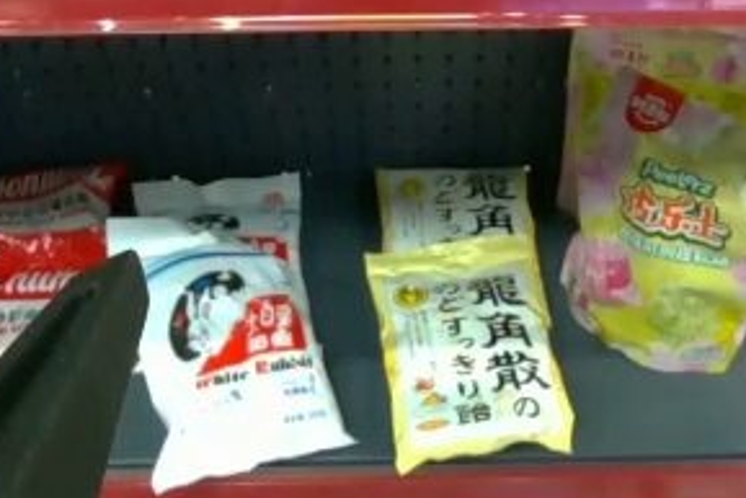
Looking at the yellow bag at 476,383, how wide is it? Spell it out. twelve centimetres
